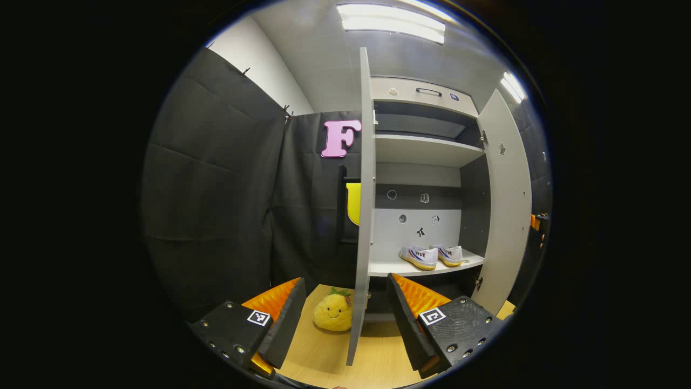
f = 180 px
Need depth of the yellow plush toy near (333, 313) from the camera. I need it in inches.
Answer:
Maybe 19.9 inches.
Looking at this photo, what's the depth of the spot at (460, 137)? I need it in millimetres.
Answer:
649 millimetres.
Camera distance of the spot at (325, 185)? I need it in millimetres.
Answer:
About 1225 millimetres from the camera.
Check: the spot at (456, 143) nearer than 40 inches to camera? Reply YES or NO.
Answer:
YES
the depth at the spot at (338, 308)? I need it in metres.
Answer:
0.522 metres or so.
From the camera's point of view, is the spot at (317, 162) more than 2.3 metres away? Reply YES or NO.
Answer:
NO
